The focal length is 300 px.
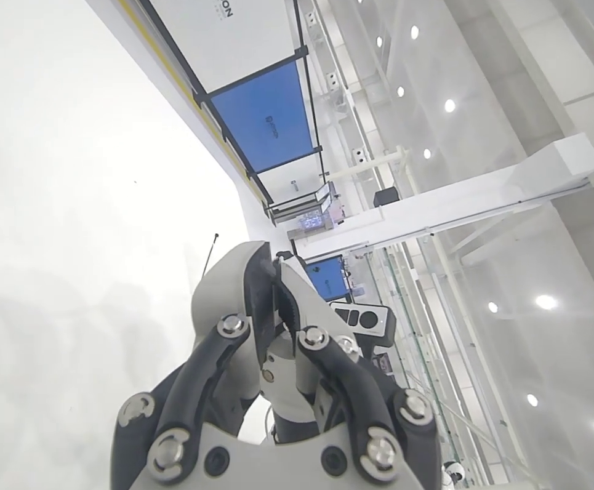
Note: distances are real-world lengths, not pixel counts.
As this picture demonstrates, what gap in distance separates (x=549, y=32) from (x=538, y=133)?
0.889 m

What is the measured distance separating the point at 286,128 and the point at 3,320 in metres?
3.009

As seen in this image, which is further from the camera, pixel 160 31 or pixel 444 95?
pixel 444 95

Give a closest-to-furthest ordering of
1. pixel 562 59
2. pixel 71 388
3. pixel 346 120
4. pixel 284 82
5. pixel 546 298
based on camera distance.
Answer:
pixel 71 388
pixel 284 82
pixel 562 59
pixel 546 298
pixel 346 120

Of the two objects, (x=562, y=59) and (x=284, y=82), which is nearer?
(x=284, y=82)

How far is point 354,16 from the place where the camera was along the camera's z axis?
17.563 feet

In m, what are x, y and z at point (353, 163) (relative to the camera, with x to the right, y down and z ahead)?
(1.012, -1.477, 5.282)

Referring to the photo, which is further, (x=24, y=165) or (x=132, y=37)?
(x=132, y=37)

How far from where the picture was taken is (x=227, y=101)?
238.2 centimetres

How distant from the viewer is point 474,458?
4.494m

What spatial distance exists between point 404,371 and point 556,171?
4110mm

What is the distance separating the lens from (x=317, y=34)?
520.0 centimetres

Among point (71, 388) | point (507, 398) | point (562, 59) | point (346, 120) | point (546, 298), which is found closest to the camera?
point (71, 388)

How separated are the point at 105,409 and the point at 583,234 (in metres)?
3.881

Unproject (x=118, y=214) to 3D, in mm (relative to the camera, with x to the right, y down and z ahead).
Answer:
(-185, -31, 275)

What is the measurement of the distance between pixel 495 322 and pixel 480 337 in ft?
1.555

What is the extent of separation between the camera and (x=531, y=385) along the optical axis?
360.0cm

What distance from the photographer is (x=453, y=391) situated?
491.1cm

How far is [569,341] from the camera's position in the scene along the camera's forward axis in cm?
301.3

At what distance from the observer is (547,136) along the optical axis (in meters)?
2.994

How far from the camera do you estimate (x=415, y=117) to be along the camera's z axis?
4806mm

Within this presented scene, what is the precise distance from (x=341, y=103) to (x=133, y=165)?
5.663 meters

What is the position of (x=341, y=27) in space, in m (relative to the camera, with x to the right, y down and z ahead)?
(0.784, -3.944, 5.366)
